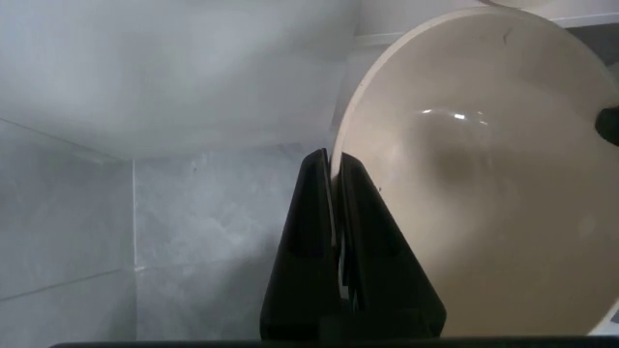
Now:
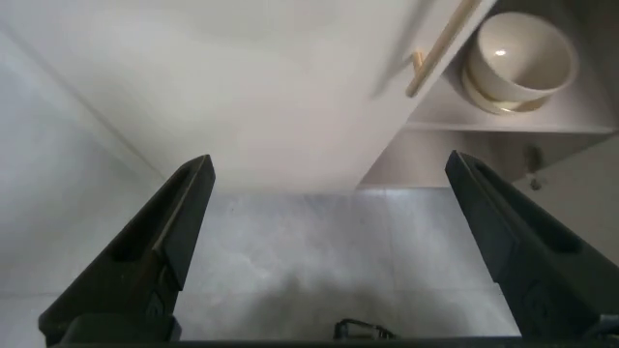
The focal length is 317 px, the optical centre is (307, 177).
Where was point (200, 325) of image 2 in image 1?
[174, 298]
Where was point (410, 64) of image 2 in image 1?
out of view
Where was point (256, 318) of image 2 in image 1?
[235, 286]
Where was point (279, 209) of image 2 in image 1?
[248, 163]
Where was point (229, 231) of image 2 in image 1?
[194, 194]
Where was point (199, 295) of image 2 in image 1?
[170, 267]
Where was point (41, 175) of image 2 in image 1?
out of view
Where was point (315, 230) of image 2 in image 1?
[293, 183]
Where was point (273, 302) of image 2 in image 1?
[251, 267]
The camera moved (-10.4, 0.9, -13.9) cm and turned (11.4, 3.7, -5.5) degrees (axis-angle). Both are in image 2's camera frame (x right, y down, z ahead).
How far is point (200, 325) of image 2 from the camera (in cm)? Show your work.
In image 1: (174, 298)
Lens distortion: small
With the camera's turn undone = (174, 298) rotated by (-11.4, -3.7, 5.5) degrees = (118, 366)
Shift in x = 118 − 200 = -82 px
Pixels from centre = 118 − 307 = -189 px
Depth = (focal length × move right − pixels from centre × move ahead) / shift = (317 × (-10.4) − (-189) × (-13.9)) / (-82) = (-3296.8 − 2627.1) / (-82) = -5923.9 / (-82) = 72.2 cm
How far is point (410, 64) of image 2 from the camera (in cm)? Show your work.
In image 1: out of view, so can't triangulate
Estimated depth ≈ 28.8 cm
